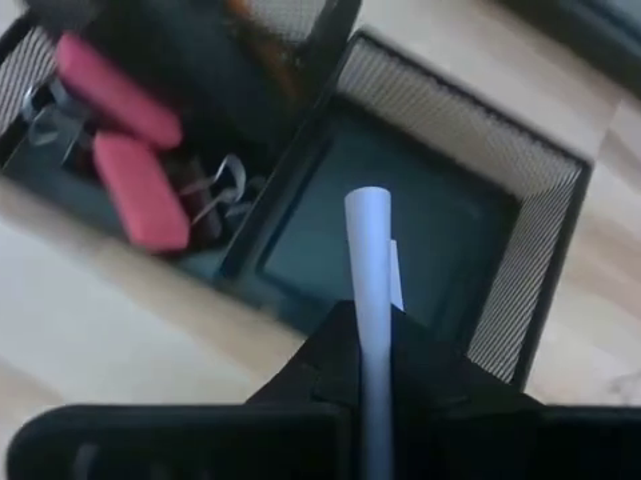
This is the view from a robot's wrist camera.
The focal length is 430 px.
Depth of the organizer at x=522, y=200 from the viewer (millimetres)? Answer: 202
Depth to the spot at pixel x=76, y=147, please. (Unit: millimetres) Answer: 172
Could you estimate how far the spot at pixel x=326, y=74 is from the camera (millimetres)? Answer: 159
The spot at pixel x=488, y=238 is how far from the camera (millimetres)? Answer: 201
Is the spot at pixel x=592, y=60 nearer the camera than the spot at pixel x=218, y=255, or is it the reverse? Answer: spot at pixel x=218, y=255
how far apart the spot at pixel x=326, y=74 and the organizer at x=522, y=200
(Unit: millimetres) Answer: 110
